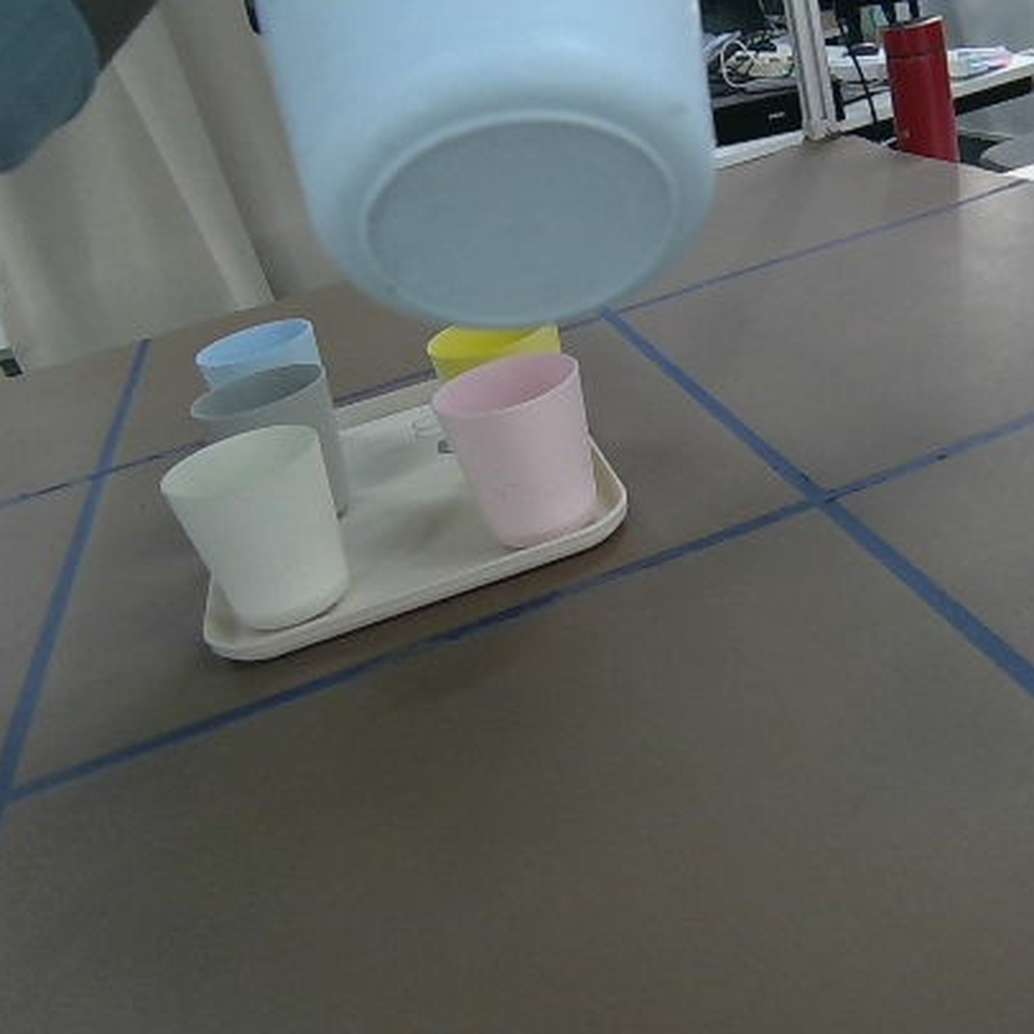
Input: If the camera turned away from the pale blue cup at pixel (278, 345) by mistake, from which edge of the view would the pale blue cup at pixel (278, 345) leave, right or left?
A. left B. right
Output: A. left
Input: To push the white cup at pixel (250, 497) off the farther of the photo's left and right edges, which side of it do I poke, right or left?
A. right B. left
Output: B. left
